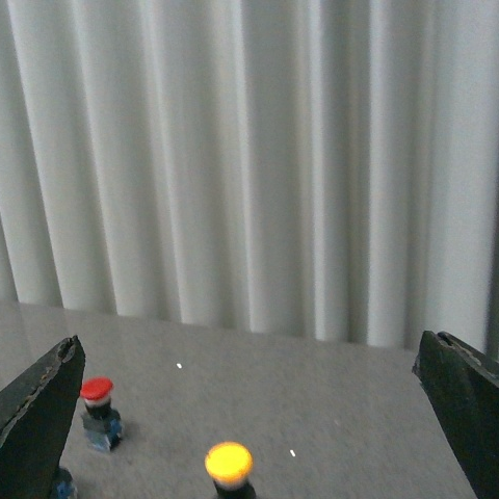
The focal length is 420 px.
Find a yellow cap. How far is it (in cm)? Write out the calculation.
Position in the image: (228, 457)
Edges: (205, 462), (252, 462)
Size in the image = 252 - 205 = 47 px
True size ≈ 3.8 cm
Distance = focal length × true size / size in the image = 420 × 3.8 / 47 = 34.0 cm
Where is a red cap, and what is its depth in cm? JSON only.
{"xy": [96, 389], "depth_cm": 43.9}
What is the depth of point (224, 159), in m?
0.69
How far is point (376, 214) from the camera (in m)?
0.60
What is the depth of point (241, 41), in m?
0.58
